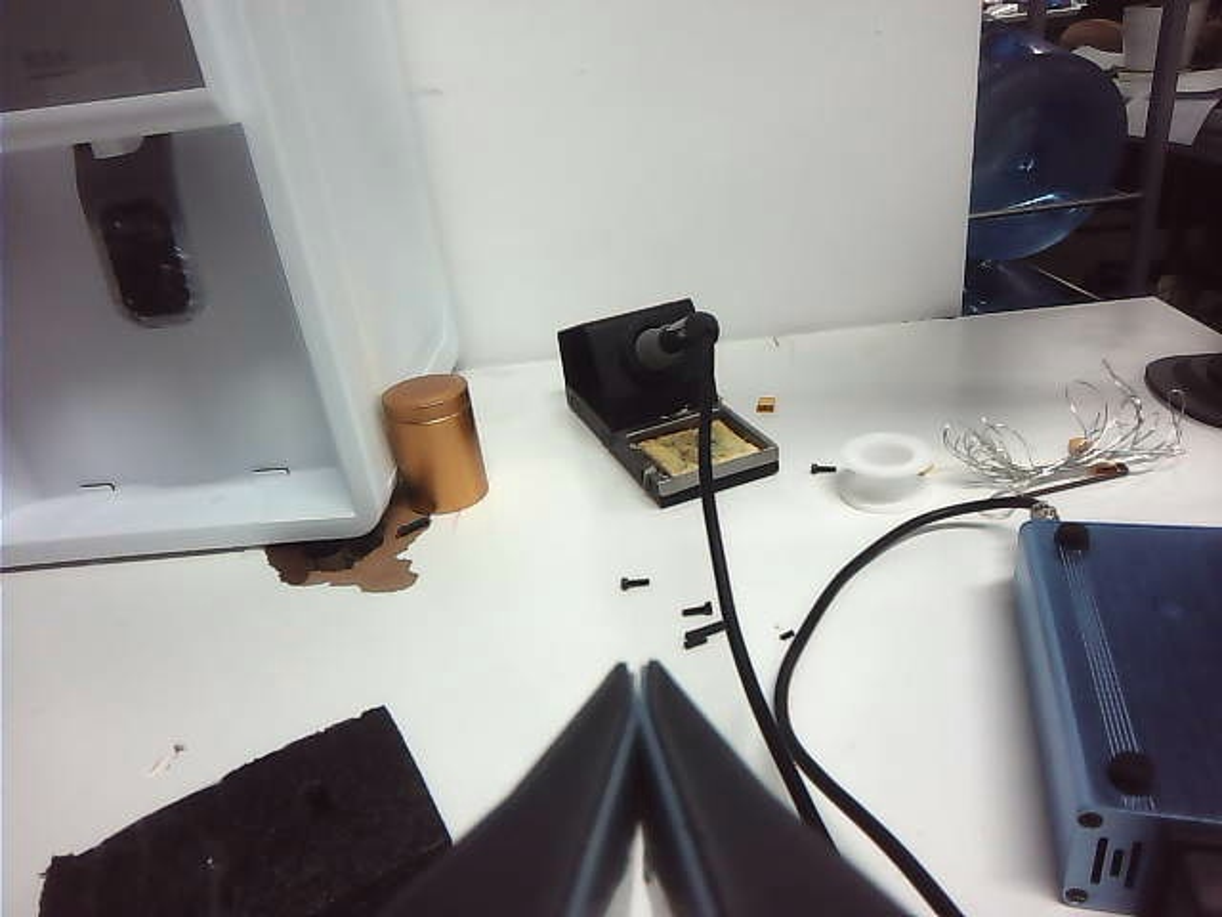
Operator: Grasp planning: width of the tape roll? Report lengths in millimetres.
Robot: ~42 mm
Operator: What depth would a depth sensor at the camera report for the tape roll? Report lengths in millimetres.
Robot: ~413 mm
